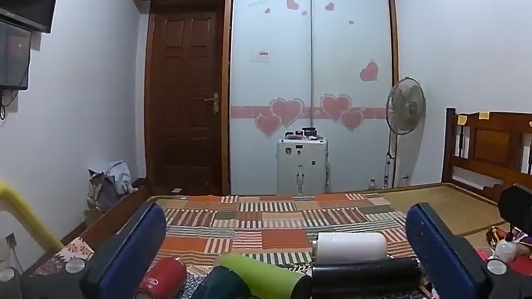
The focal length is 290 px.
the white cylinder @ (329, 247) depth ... 0.478 metres.
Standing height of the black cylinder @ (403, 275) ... 0.060 metres.
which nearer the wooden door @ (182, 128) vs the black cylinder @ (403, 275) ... The black cylinder.
